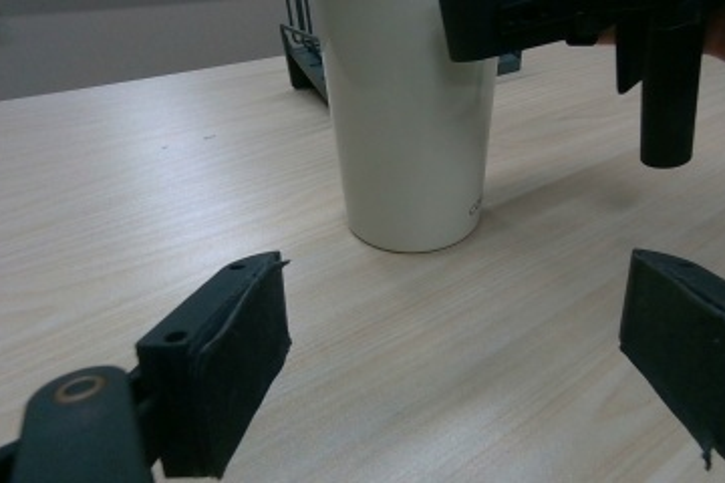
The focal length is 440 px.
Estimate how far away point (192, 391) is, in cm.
6.2
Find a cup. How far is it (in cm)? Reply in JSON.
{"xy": [409, 99], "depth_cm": 19.5}
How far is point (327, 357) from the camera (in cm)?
18.5
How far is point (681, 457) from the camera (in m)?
0.148
